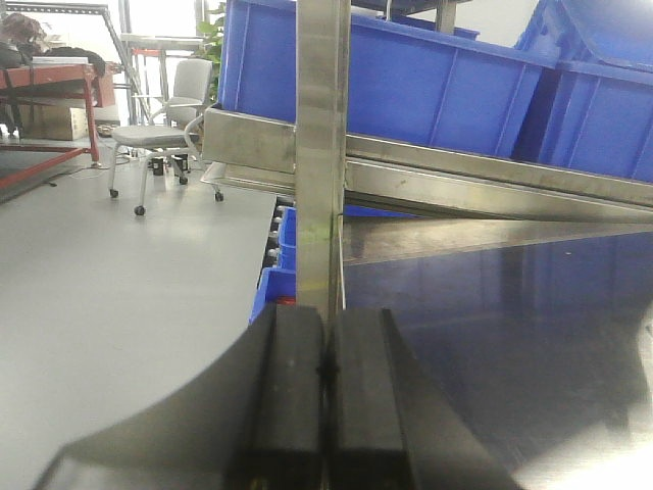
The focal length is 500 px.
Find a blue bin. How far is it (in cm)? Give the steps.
Position in the image: (595, 125)
Endpoints: (583, 170), (600, 65)
Span in pixels = sqrt((600 - 583)^2 + (170 - 65)^2) = 106 px
Physical span ≈ 14.7 cm
Depth = focal length * physical span / span in pixels = 500 * 14.7 / 106 = 69.3 cm
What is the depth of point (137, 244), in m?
2.48
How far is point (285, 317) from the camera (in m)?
0.11
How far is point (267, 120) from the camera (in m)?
0.68
